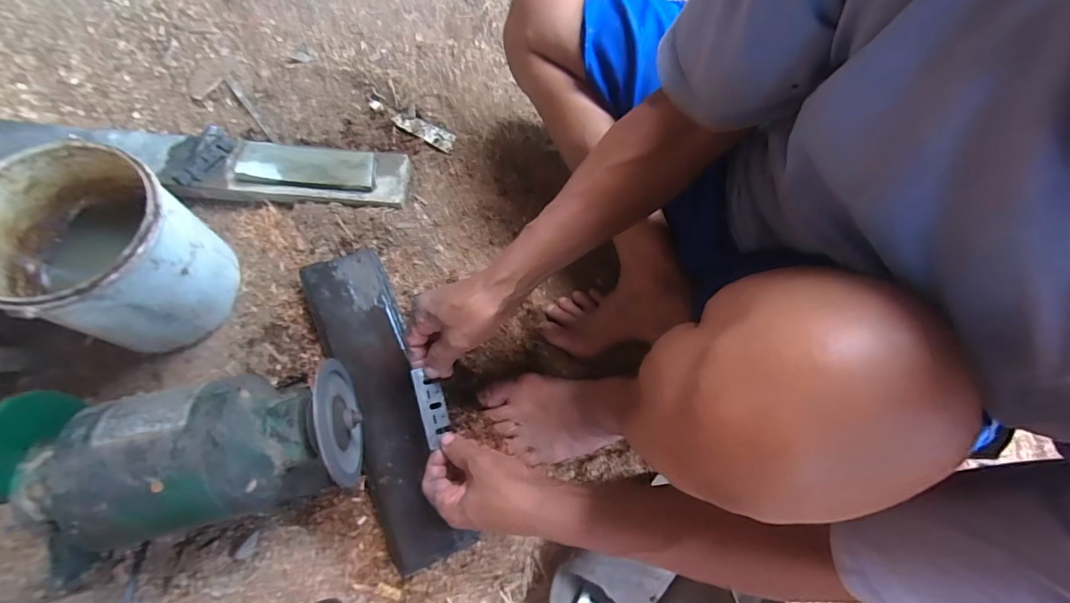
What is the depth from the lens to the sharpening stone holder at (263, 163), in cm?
66.0
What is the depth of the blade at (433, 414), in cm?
48.9
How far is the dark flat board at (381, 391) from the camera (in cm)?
57.6
